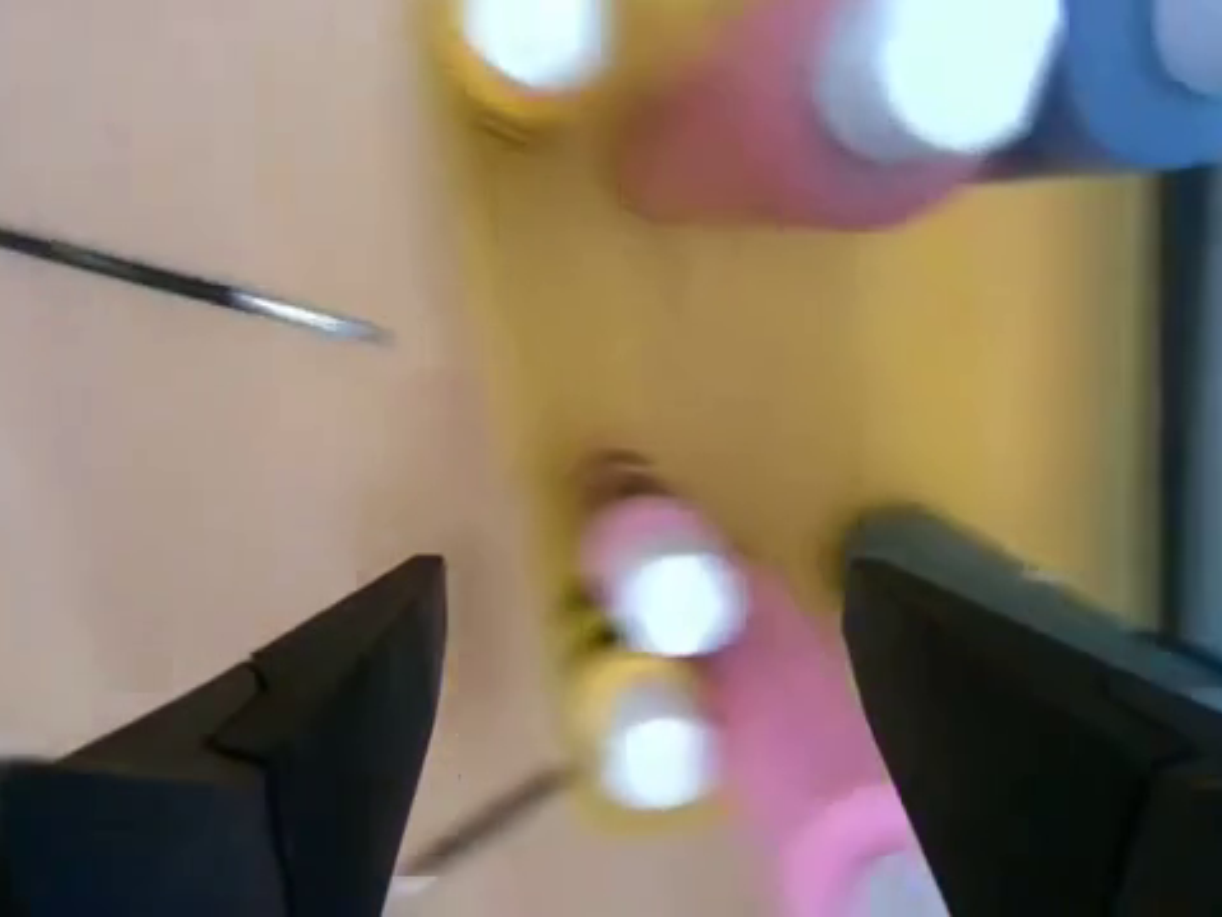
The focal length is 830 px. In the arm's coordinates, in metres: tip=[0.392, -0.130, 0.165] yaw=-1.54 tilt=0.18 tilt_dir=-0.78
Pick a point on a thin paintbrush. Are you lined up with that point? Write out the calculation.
Thin paintbrush: at (52, 250)
Spot straight below the gripper: (540, 385)
Gap right in the picture ≈ -0.149 m
Gap up in the picture ≈ 0.044 m
Picture right, in the arm's axes = (cos(yaw), sin(yaw)) = (cos(-1.54), sin(-1.54)) = (0.031, -1.000)
Picture up, in the arm's axes = (-sin(yaw), cos(yaw)) = (1.000, 0.031)
Move = gap right · picture right + gap up · picture up = -0.149 · (0.031, -1.000) + 0.044 · (1.000, 0.031) = (0.039, 0.150) m
Target = tip + move = (0.392, -0.130) + (0.039, 0.150) = (0.431, 0.020) m
Length of the move = √(0.039² + 0.150²) = 0.155 m
Lined up (within 0.02 m)? 0.155 ≥ 0.02, so no
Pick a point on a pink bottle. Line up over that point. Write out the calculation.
Pink bottle: at (838, 115)
Spot straight below the gripper: (540, 385)
Gap right in the picture ≈ 0.032 m
Gap up in the picture ≈ 0.063 m
Picture right, in the arm's axes = (cos(yaw), sin(yaw)) = (cos(-1.54), sin(-1.54)) = (0.031, -1.000)
Picture up, in the arm's axes = (-sin(yaw), cos(yaw)) = (1.000, 0.031)
Move = gap right · picture right + gap up · picture up = 0.032 · (0.031, -1.000) + 0.063 · (1.000, 0.031) = (0.064, -0.030) m
Target = tip + move = (0.392, -0.130) + (0.064, -0.030) = (0.456, -0.160) m
Length of the move = √(0.064² + (-0.030)²) = 0.071 m
Already lined up (within 0.02 m)? 0.071 ≥ 0.02, so no
